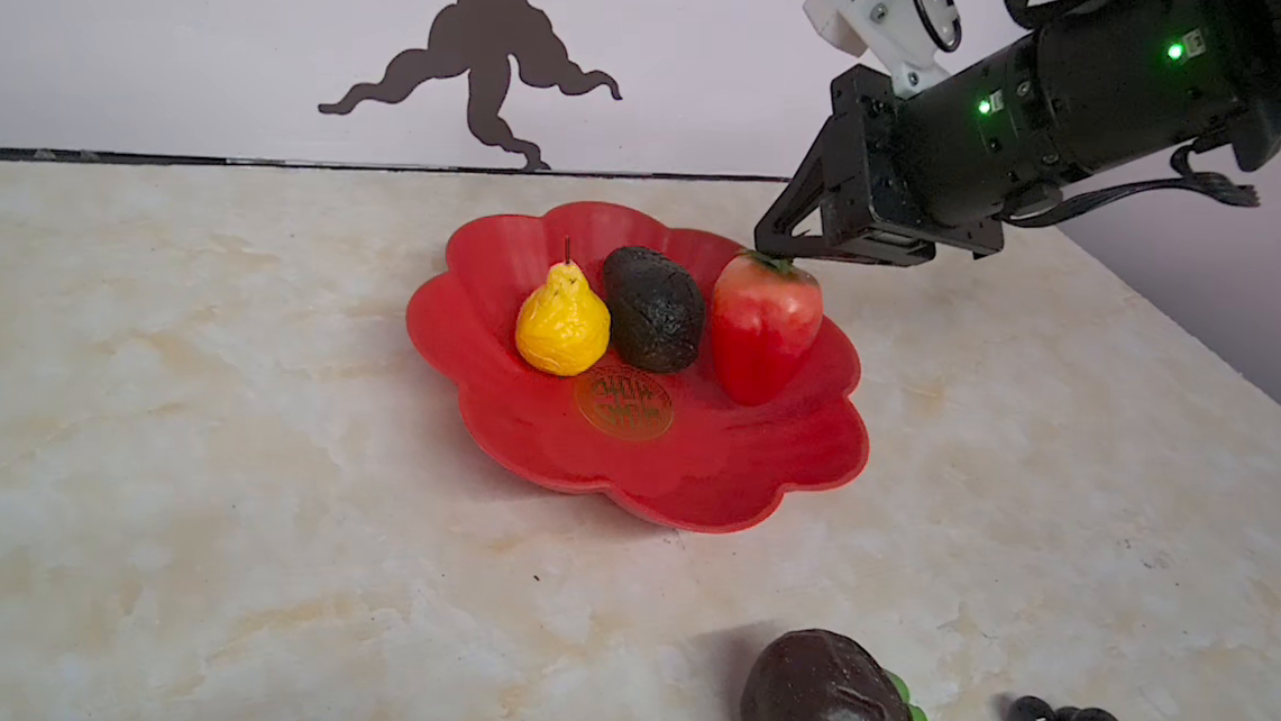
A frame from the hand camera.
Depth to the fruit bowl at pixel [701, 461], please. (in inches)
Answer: 16.6 inches
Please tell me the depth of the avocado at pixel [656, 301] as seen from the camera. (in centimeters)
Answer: 43.5 centimeters
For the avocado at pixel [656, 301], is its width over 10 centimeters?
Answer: no
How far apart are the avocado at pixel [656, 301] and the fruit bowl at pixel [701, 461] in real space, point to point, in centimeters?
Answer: 8.9 centimeters
